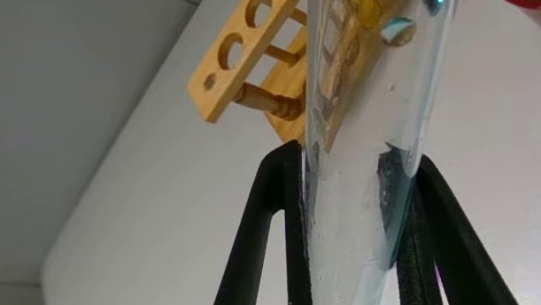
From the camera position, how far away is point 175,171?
0.53 m

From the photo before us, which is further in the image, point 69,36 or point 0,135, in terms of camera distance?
point 0,135

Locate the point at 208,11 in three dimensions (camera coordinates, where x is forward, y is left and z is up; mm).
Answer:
(536, 56, 129)

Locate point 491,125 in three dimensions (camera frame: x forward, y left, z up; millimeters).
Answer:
(300, -119, 14)

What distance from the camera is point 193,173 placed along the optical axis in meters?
0.50

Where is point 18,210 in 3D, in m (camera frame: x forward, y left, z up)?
(0.640, 0.278, -0.065)

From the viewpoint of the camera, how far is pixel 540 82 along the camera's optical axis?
0.935 feet

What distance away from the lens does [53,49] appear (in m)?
0.53

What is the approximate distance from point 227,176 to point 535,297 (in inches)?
10.34

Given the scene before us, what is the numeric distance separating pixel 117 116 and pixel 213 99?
296 mm

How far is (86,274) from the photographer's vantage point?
62.1 cm

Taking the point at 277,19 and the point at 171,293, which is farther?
the point at 171,293

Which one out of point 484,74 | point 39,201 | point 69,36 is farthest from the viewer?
point 39,201

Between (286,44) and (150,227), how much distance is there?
0.728ft

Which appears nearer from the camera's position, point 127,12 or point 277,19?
point 277,19

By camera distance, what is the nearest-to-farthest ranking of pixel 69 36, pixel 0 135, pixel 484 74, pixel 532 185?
1. pixel 532 185
2. pixel 484 74
3. pixel 69 36
4. pixel 0 135

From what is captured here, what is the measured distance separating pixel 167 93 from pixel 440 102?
30.9cm

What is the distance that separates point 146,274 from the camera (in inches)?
20.78

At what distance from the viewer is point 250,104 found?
0.37m

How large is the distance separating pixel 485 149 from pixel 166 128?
1.091 ft

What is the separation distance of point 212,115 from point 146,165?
0.787 feet

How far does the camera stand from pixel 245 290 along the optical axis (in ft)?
0.30

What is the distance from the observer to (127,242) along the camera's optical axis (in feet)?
1.85
